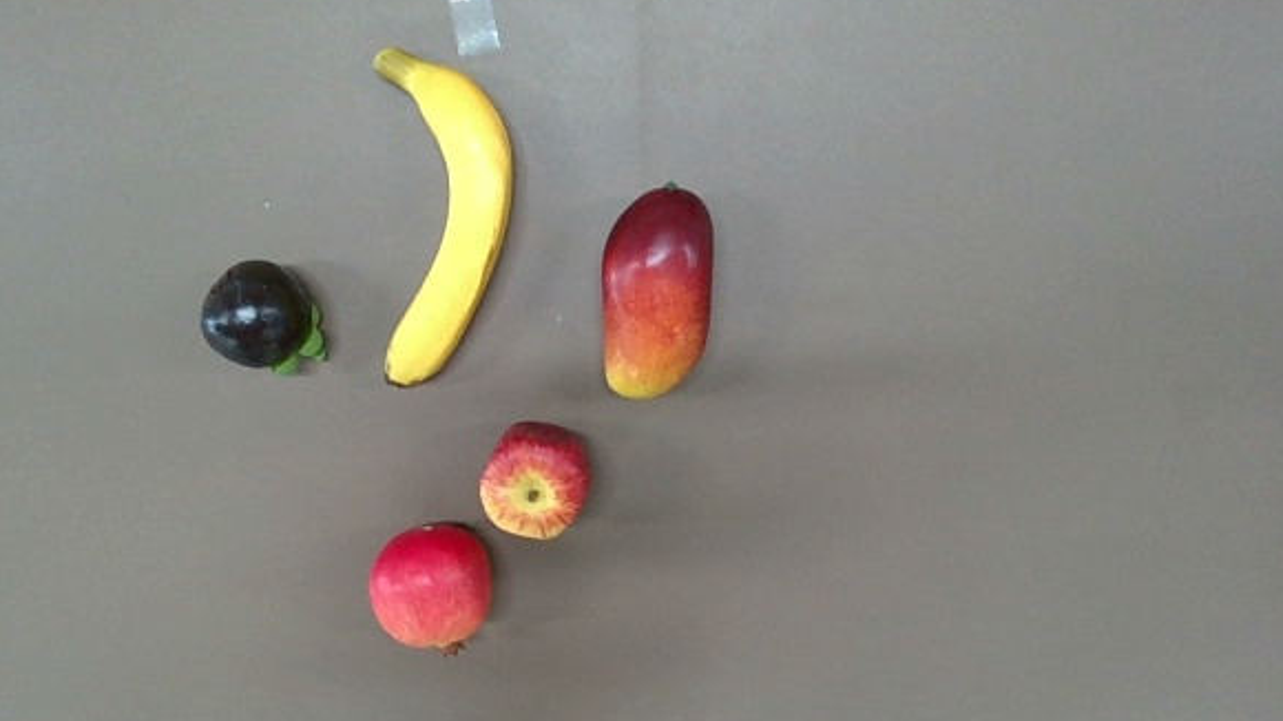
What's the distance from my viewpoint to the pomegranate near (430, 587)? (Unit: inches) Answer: 20.8 inches
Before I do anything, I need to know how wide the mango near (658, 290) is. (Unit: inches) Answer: 2.4 inches
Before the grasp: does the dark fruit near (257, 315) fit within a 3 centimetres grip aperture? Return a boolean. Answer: False
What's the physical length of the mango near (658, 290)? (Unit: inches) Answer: 4.5 inches
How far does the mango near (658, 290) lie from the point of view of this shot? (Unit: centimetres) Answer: 47.1 centimetres
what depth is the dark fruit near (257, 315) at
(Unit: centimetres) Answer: 49.1 centimetres
